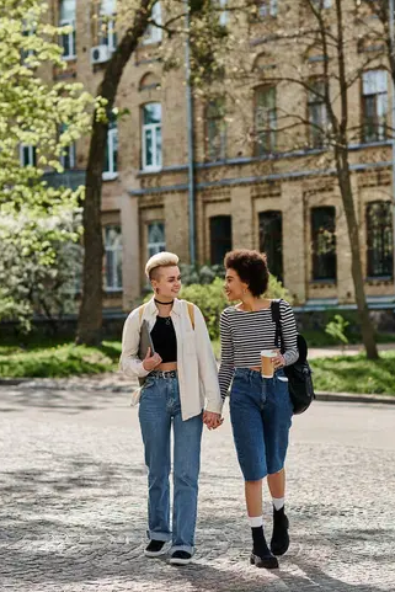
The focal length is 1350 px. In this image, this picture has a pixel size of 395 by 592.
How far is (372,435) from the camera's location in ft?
53.0

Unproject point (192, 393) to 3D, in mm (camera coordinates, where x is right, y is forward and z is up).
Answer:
(-29, 7954, -574)

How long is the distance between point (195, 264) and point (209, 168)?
11.6ft

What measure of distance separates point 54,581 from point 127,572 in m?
0.45

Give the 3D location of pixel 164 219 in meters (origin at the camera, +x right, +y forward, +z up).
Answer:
(-1.15, 46.33, 2.63)

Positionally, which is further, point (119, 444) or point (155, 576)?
point (119, 444)

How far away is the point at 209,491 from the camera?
36.2 ft

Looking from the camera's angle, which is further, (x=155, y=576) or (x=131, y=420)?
(x=131, y=420)

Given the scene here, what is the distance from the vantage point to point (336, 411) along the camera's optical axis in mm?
20205

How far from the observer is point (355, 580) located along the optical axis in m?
7.34

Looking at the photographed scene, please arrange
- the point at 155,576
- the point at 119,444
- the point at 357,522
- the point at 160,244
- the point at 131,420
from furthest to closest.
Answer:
1. the point at 160,244
2. the point at 131,420
3. the point at 119,444
4. the point at 357,522
5. the point at 155,576

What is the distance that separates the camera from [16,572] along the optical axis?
7.61 m

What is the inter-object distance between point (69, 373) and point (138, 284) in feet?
61.0

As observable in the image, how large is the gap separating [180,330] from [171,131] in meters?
38.2

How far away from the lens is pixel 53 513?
9.82 metres

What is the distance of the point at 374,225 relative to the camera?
132ft

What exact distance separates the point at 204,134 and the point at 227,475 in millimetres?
33367

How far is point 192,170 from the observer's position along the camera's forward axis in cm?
4486

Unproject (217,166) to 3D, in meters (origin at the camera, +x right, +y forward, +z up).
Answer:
(0.65, 44.33, 4.26)

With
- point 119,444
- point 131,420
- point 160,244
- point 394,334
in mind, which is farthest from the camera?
point 160,244

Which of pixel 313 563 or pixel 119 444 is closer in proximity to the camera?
pixel 313 563

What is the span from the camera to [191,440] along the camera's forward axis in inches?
316

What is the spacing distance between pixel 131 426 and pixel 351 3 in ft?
82.6
